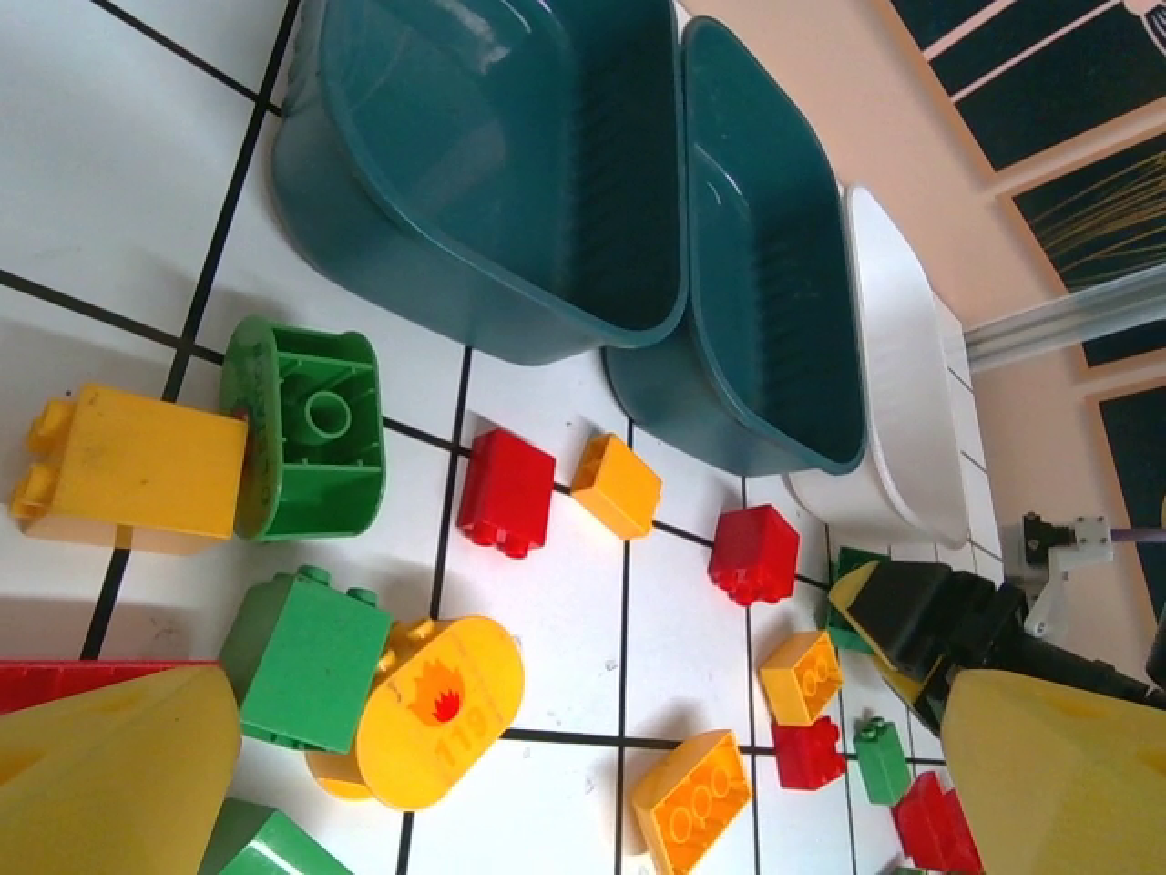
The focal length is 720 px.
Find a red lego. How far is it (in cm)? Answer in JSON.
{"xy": [507, 491], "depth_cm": 27.0}
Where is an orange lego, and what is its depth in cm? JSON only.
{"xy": [616, 487], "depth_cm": 31.6}
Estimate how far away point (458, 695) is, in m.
0.21
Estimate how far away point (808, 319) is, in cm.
44.6
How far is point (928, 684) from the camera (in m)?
0.38
